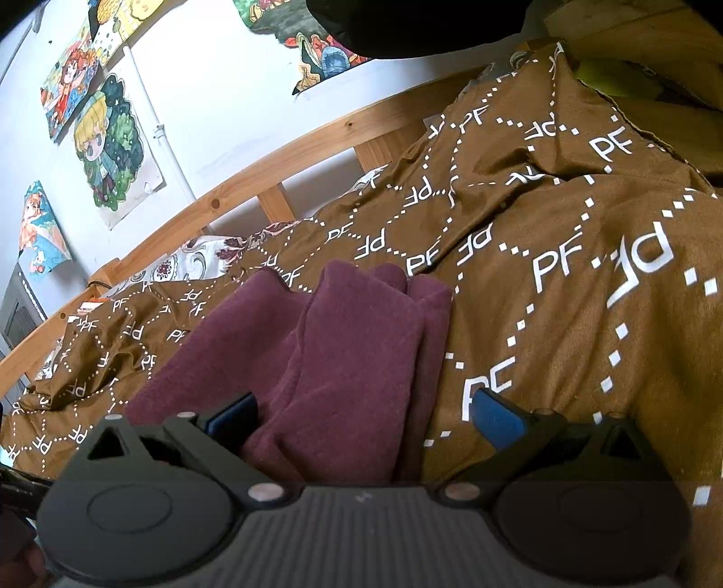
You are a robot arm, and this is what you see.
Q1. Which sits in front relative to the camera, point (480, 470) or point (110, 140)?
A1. Point (480, 470).

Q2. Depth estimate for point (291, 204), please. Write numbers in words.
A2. Fifty-five centimetres.

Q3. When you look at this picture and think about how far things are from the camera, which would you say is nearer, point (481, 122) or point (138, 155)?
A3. Point (481, 122).

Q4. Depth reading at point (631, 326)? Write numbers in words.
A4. Eight centimetres.

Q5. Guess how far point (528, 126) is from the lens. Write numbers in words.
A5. Twenty-one centimetres.

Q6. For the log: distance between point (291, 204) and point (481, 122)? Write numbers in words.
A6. Thirty-nine centimetres.

